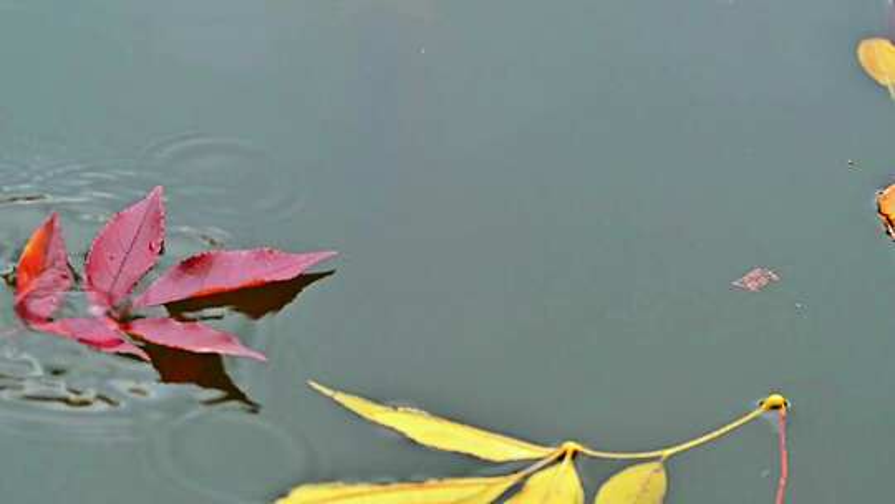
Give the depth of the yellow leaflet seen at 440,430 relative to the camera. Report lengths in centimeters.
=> 64.5cm
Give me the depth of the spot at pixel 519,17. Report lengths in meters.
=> 0.783m
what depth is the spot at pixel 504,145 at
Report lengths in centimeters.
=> 73.5cm
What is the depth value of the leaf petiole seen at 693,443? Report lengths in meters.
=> 0.659m
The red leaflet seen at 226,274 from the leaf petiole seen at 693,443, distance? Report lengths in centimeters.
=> 16.1cm
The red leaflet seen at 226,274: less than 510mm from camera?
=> nope
